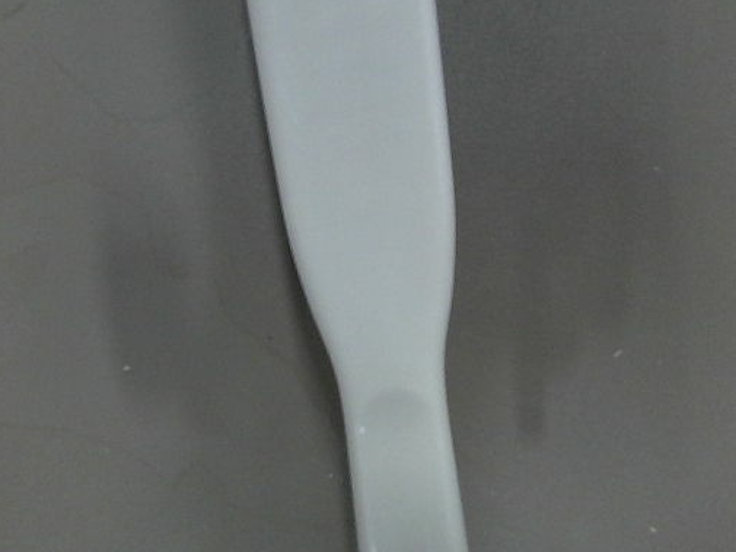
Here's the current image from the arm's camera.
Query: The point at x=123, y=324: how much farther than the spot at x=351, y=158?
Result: 1.9 in
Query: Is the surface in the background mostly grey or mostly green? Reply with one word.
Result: Grey
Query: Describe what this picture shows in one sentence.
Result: A long, smooth, pale object that narrows toward the bottom of the view lies against a plain grey surface with a few small light specks.
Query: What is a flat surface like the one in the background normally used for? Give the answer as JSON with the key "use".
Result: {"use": "putting things on"}
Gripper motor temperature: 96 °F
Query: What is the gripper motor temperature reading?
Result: 96 °F
